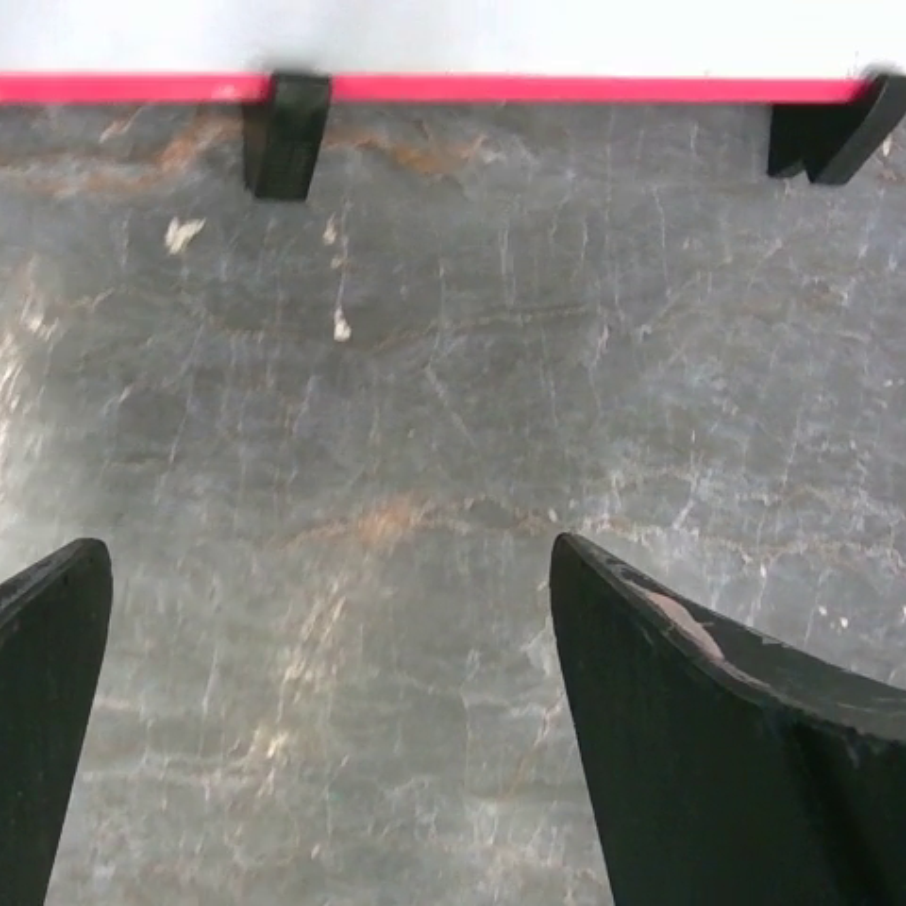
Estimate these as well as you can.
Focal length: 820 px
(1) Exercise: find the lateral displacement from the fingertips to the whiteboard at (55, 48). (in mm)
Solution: 54 mm left
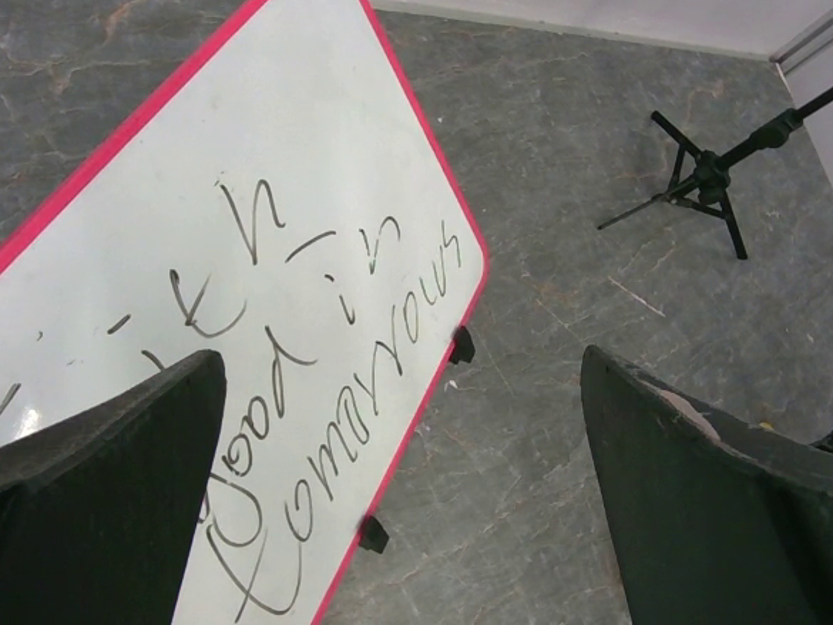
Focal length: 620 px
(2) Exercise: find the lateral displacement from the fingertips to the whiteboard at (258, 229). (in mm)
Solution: 73 mm left
